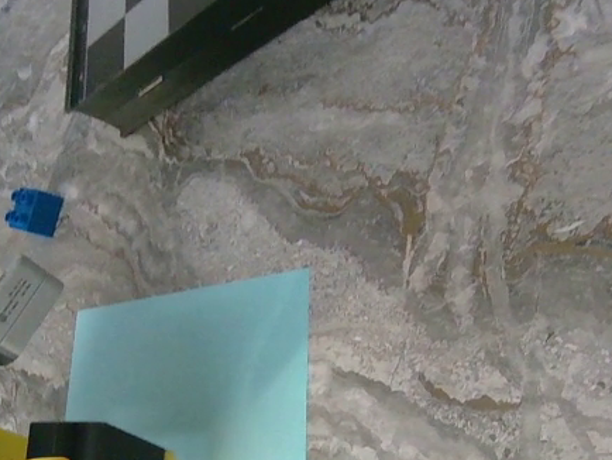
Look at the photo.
[INFO] the cube est. width: 0.033 m
[INFO] proximity winner the cube vs the checkerboard: the checkerboard
[INFO] true distance the checkerboard at pixel (x=203, y=6) to the cube at pixel (x=34, y=210): 0.211 m
